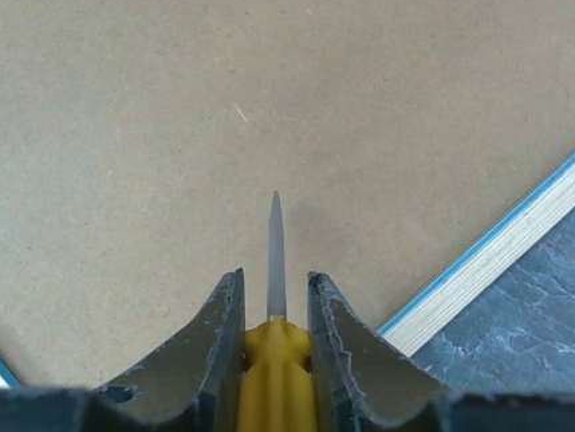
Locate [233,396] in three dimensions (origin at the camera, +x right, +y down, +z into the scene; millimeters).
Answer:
(-9, 29, 94)

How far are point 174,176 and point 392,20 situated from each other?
0.385ft

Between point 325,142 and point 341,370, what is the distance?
0.175 meters

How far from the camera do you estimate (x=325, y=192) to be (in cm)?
24.8

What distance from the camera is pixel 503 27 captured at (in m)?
0.261

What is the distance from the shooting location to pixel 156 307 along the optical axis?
239 millimetres

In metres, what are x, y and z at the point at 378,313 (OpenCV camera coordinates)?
(0.039, 0.041, 0.246)

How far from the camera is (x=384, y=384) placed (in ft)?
0.255

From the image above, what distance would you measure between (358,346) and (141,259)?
16.3 centimetres

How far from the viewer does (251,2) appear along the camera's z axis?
0.252m

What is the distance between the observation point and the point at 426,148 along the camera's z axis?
25.3 cm

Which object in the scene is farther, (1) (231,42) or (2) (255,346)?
(1) (231,42)

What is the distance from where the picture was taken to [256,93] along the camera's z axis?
0.249 meters

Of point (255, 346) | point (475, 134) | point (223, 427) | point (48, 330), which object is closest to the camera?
point (223, 427)

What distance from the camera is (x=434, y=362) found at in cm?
25.6

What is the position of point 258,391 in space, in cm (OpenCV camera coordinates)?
(-0.5, 3.1, 10.2)

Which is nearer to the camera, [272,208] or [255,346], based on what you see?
[255,346]

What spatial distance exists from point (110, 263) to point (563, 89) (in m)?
0.213

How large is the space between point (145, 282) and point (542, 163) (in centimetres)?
18.0

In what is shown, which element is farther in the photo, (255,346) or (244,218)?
(244,218)

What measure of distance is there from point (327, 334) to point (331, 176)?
0.154 m

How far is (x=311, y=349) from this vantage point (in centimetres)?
11.2

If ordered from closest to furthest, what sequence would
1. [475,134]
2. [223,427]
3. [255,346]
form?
[223,427] → [255,346] → [475,134]
